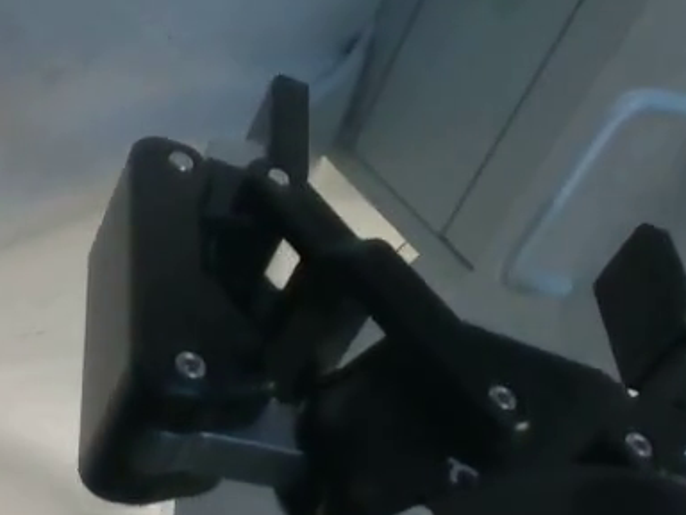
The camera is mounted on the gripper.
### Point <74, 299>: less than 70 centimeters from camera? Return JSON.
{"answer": true}

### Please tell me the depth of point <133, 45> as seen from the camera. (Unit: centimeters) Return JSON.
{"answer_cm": 46.5}

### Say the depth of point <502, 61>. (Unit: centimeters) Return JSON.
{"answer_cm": 52.2}

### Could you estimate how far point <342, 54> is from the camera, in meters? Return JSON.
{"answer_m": 0.565}

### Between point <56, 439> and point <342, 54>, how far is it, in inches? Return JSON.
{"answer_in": 11.2}

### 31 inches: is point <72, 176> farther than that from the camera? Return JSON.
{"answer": false}

